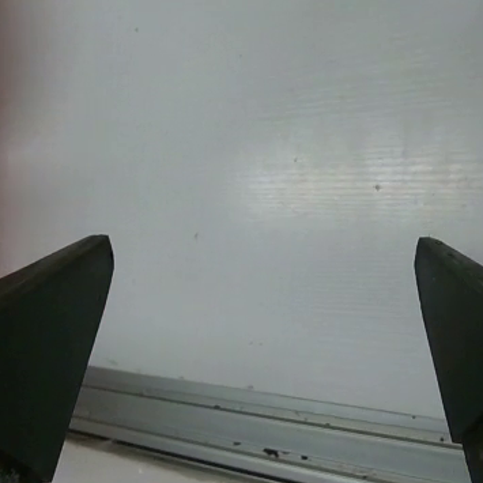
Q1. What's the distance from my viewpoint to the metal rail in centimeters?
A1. Approximately 36.1 cm

